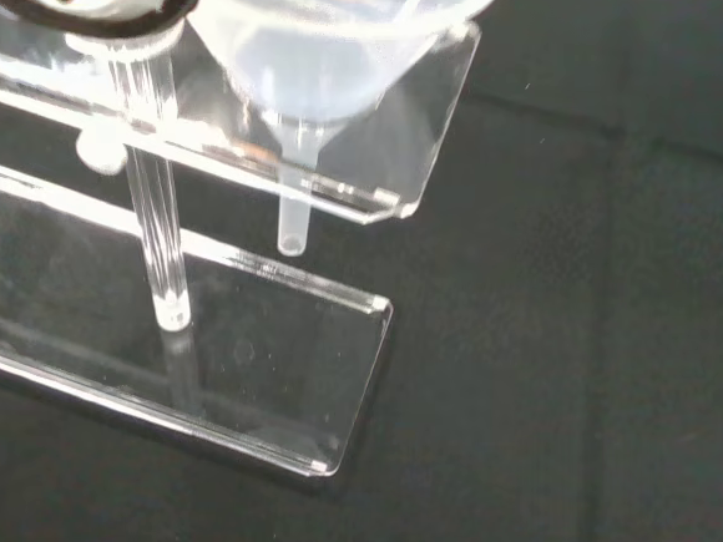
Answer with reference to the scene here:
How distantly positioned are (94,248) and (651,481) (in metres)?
0.295

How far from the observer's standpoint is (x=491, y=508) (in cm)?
34.6

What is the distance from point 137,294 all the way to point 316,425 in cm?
11.1

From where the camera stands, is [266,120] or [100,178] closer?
[266,120]

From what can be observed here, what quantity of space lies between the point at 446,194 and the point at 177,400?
0.190 meters

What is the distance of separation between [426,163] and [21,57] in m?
0.111

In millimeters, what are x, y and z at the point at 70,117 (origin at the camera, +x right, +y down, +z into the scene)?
(-76, -40, 199)

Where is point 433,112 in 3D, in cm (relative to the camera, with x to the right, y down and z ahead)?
(2.0, -4.4, 20.9)

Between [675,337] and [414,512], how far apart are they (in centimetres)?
17.3

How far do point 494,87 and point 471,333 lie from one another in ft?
0.597

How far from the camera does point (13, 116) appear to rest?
0.427 m

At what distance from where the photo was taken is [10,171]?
1.335 ft

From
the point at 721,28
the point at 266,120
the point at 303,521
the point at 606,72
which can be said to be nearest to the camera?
the point at 266,120

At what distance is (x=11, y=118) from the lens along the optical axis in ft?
1.396

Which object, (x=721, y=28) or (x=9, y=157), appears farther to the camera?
(x=721, y=28)

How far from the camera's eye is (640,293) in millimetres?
420

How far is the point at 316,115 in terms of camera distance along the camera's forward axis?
19.9cm

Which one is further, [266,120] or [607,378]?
[607,378]

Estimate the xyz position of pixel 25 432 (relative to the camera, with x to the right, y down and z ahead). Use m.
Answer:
(-0.147, 0.071, 0.337)

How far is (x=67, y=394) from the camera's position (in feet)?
1.142

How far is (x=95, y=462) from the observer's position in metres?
0.334

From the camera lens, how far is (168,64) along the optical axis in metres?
0.209

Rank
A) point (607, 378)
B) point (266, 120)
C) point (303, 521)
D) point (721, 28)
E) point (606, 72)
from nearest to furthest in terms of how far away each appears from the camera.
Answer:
point (266, 120) < point (303, 521) < point (607, 378) < point (606, 72) < point (721, 28)
